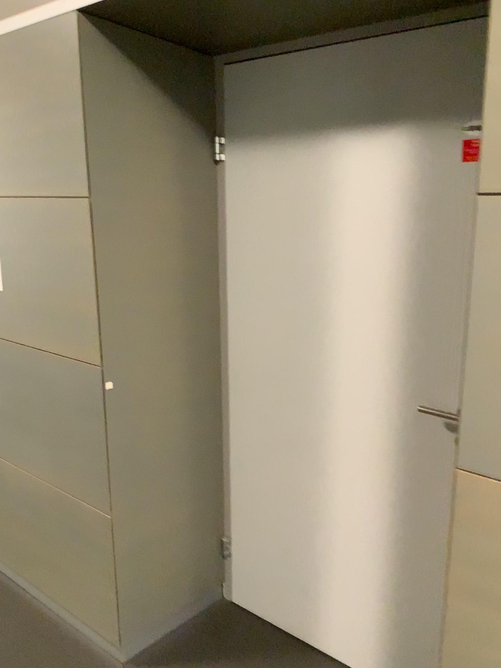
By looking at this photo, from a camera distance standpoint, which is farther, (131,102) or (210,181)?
(210,181)

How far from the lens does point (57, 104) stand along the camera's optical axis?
1.68 m

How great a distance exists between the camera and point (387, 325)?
1686 millimetres

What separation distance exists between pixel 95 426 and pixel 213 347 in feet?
1.61

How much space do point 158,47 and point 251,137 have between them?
384mm

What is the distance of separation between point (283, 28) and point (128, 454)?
1391mm

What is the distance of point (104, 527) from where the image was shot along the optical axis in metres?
1.96

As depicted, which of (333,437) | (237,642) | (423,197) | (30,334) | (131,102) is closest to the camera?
(423,197)

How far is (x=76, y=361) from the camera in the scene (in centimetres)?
188

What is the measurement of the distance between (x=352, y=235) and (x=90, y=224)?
2.54ft

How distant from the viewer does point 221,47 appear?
1.78m

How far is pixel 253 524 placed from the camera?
7.20ft

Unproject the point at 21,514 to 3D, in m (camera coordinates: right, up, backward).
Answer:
(-0.92, -0.72, -2.35)

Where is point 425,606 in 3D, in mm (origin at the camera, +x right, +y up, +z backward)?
(549, -853, -1833)

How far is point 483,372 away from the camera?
1.03 m

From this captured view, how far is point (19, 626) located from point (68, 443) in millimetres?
800

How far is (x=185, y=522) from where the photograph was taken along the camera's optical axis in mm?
2162

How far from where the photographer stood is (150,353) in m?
1.89

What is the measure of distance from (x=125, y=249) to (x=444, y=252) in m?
0.94

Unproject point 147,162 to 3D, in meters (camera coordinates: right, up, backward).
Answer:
(-0.32, 0.53, -1.77)

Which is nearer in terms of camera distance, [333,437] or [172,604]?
[333,437]

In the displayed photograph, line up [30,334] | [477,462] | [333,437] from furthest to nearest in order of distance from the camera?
[30,334] → [333,437] → [477,462]

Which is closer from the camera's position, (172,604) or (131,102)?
(131,102)
